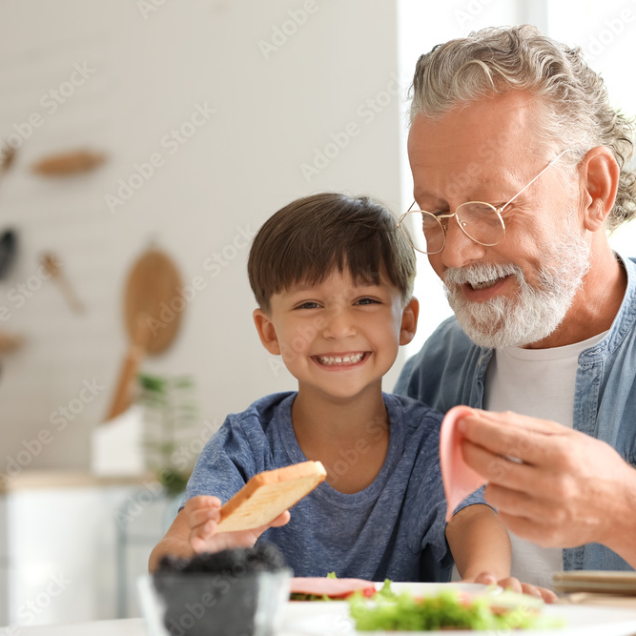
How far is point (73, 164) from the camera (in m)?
3.896
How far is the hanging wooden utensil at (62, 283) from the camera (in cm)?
394.1
